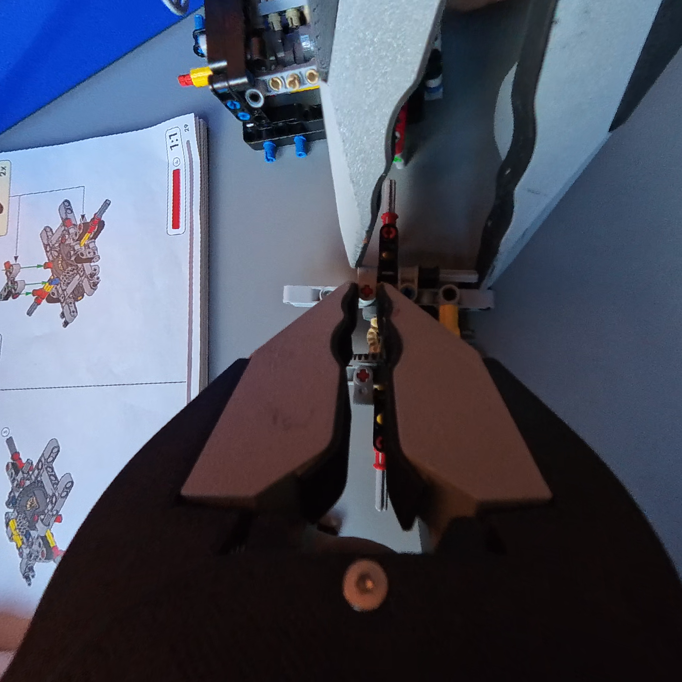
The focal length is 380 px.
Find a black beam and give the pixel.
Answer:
[388,249]

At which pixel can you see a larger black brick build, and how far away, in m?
(256,59), 0.144 m

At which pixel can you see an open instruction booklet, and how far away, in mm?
(115, 263), 200 mm

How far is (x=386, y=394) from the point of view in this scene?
0.087 metres

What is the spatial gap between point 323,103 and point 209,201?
0.107m

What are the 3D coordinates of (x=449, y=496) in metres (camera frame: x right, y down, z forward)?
(0.019, 0.027, 0.065)

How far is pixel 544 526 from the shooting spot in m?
0.059

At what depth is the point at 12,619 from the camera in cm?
20.0

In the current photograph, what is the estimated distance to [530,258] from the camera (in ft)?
0.507

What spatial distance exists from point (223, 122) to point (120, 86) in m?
0.069

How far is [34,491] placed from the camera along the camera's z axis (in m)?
0.202

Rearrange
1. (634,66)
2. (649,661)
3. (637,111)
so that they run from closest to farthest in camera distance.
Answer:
(649,661)
(634,66)
(637,111)

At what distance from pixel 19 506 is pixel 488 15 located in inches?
12.92

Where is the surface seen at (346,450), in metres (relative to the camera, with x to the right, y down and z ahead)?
(0.001, 0.023, 0.080)

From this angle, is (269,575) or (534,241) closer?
(269,575)

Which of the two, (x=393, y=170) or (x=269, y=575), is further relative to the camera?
(x=393, y=170)

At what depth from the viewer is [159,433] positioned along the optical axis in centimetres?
8.0

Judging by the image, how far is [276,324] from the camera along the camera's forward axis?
0.182 meters

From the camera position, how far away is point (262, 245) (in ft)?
0.610

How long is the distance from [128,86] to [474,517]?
26.5 cm
